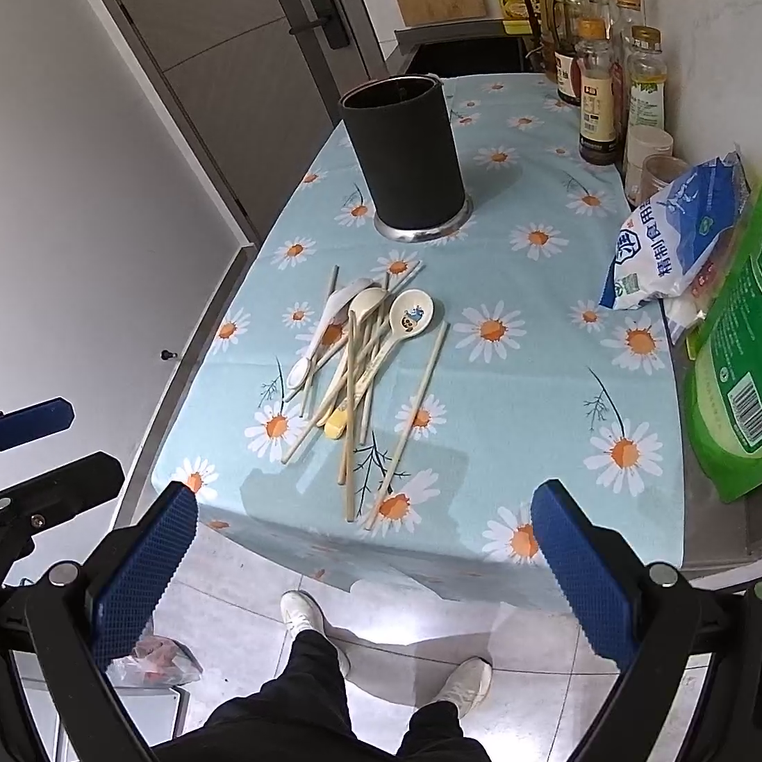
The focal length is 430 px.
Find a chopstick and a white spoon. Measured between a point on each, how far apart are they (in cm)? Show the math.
Chopstick: pixel (441, 333), depth ≈ 37.2 cm
White spoon: pixel (337, 302), depth ≈ 40.7 cm
Offset across the image ≈ 9.9 cm
Depth offset = 40.7 − 37.2 = 3.5 cm
Straight-line distance = √(offset across the image² + depth offset²) = √(9.9² + 3.5²) = 10.5 cm
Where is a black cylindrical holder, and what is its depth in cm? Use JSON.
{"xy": [399, 123], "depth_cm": 34.7}
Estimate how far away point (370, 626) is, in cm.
101.7
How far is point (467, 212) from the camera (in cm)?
45.8
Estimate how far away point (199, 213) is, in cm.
176.9
